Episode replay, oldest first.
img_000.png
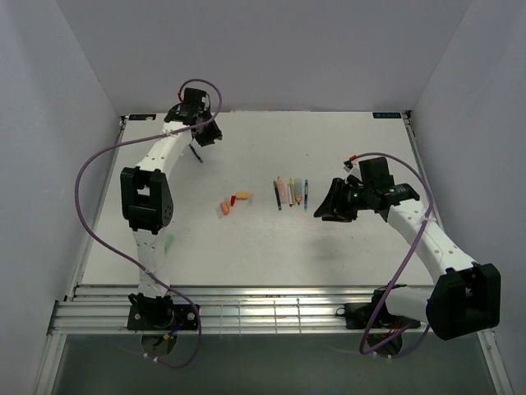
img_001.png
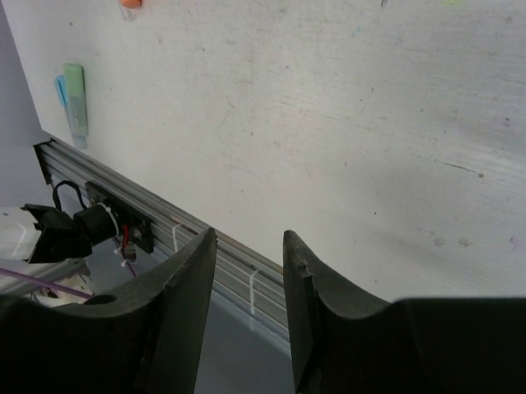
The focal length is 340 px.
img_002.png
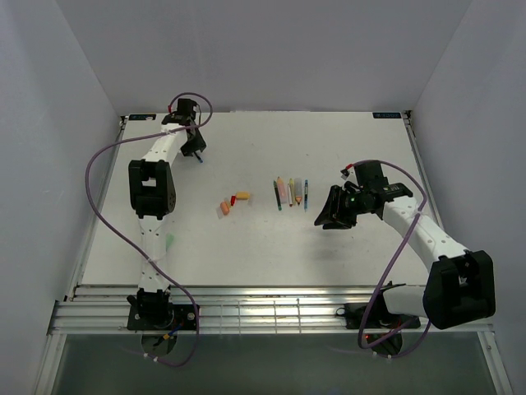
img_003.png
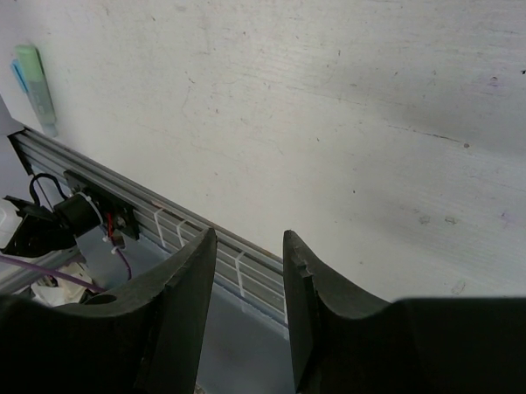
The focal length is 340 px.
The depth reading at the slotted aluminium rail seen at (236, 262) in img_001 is 419 mm.
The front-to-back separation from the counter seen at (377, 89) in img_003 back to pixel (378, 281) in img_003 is 72 mm.
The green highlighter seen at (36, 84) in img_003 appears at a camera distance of 466 mm.
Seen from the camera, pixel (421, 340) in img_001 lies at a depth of 32 mm.
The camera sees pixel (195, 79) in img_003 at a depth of 283 mm.
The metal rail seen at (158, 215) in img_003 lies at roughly 468 mm from the camera.
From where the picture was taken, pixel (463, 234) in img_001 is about 224 mm away.
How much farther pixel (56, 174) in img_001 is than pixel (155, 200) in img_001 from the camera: 266 mm.
